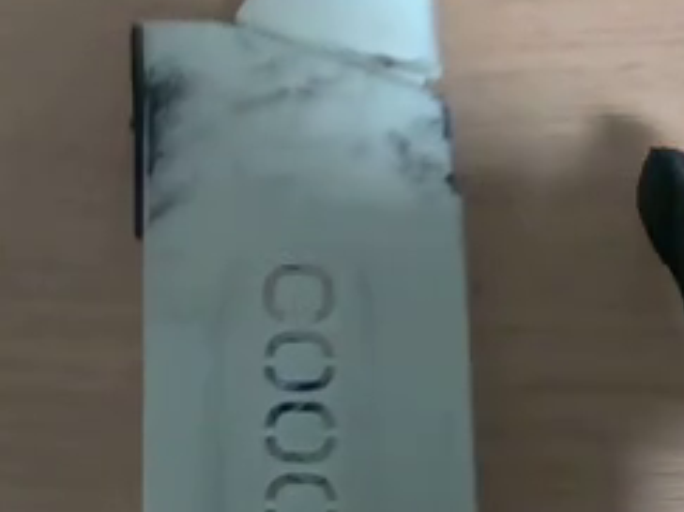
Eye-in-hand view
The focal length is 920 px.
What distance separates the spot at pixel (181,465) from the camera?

121mm

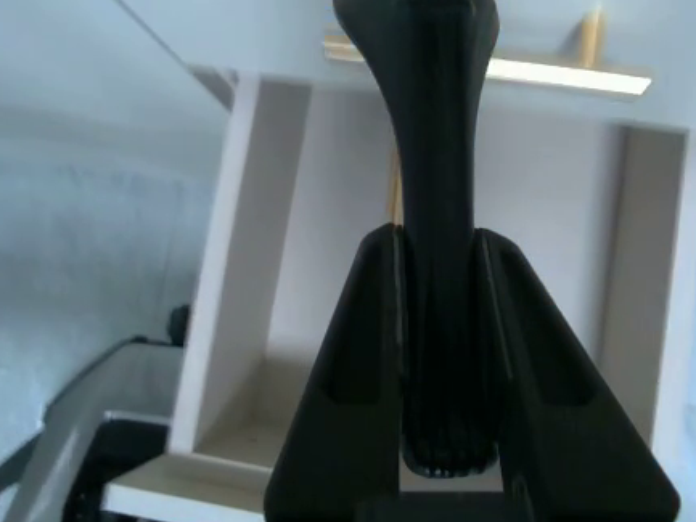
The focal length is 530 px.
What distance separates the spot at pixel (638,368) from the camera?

402mm

